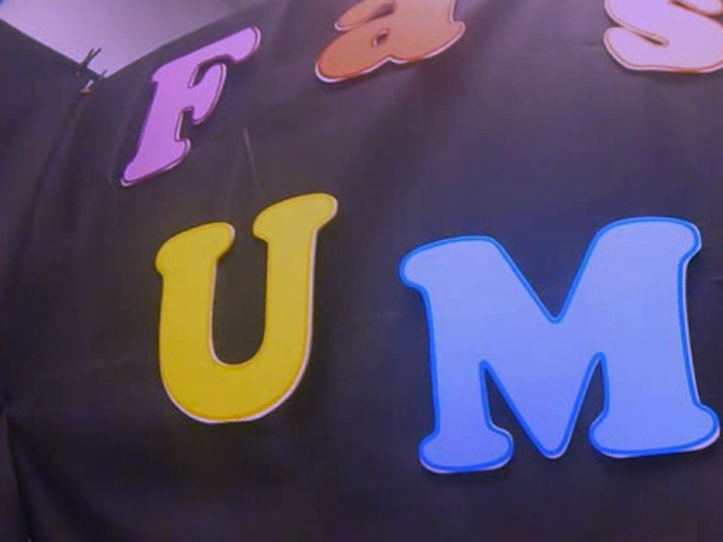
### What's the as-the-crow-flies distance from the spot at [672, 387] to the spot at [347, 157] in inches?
20.5

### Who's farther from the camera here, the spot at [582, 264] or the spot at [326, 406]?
spot at [326, 406]

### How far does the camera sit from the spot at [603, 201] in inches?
22.6

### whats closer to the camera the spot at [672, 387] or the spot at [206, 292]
spot at [672, 387]

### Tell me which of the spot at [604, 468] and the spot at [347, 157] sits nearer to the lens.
spot at [604, 468]

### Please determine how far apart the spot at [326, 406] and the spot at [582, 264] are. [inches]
13.8

